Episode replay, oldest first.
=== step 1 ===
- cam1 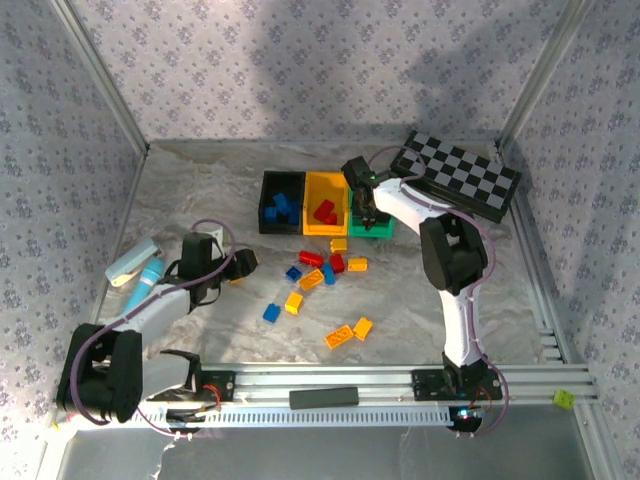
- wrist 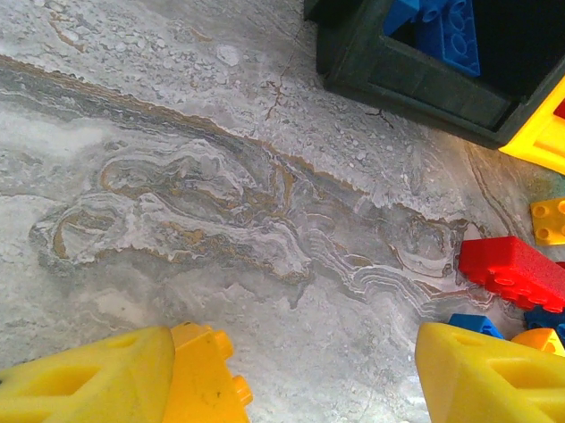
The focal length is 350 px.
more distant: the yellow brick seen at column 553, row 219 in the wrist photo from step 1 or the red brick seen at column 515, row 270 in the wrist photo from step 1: The yellow brick.
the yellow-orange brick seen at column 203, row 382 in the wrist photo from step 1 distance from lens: 9.8 cm.
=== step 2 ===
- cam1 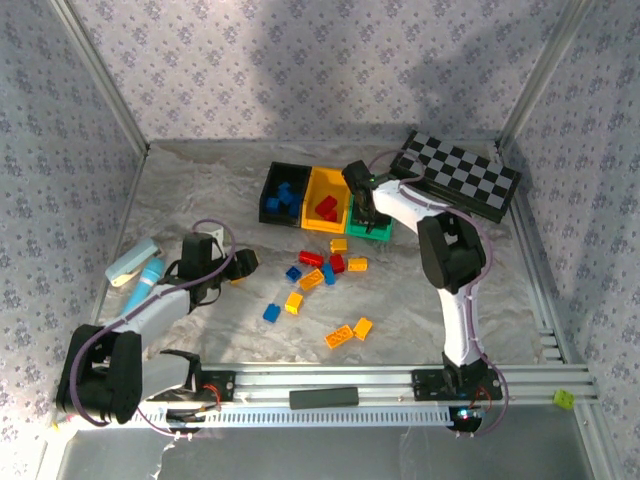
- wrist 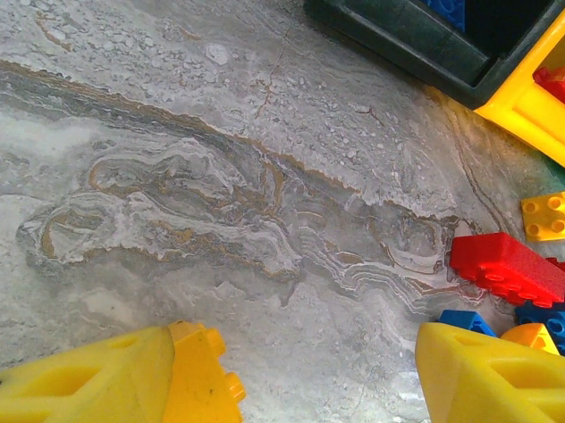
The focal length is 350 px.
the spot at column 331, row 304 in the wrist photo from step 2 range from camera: 16.4 cm.
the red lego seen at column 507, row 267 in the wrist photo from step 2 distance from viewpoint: 18.2 cm.
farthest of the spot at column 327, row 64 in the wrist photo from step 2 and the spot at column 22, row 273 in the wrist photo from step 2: The spot at column 327, row 64 in the wrist photo from step 2.
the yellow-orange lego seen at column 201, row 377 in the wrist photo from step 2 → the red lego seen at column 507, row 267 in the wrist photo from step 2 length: 16.6 cm.
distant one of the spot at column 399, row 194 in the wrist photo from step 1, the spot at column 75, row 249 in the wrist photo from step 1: The spot at column 399, row 194 in the wrist photo from step 1.
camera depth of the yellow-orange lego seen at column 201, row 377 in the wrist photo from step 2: 10.0 cm.
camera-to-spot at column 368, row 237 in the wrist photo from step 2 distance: 18.2 cm.
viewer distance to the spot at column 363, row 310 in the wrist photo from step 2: 17.2 cm.
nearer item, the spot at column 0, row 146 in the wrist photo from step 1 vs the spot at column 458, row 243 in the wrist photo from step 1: The spot at column 0, row 146 in the wrist photo from step 1.
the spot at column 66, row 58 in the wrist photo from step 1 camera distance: 12.8 cm.
